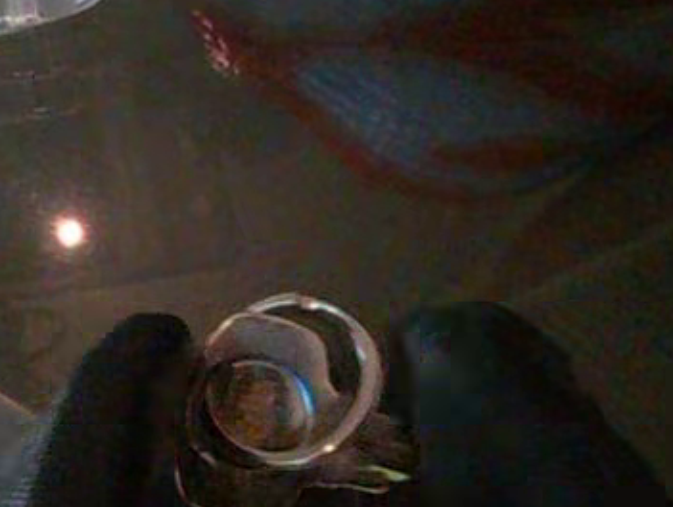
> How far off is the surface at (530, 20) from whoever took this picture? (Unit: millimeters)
Depth: 134 millimeters.
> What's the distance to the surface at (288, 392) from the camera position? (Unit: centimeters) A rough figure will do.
The depth is 10 centimeters.
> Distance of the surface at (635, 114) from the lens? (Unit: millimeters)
129 millimeters from the camera.
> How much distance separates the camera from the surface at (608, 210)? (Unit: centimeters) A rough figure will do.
About 12 centimeters.
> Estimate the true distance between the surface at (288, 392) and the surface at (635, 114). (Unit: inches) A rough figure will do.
Close to 3 inches.
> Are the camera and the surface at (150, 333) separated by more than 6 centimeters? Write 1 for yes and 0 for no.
1
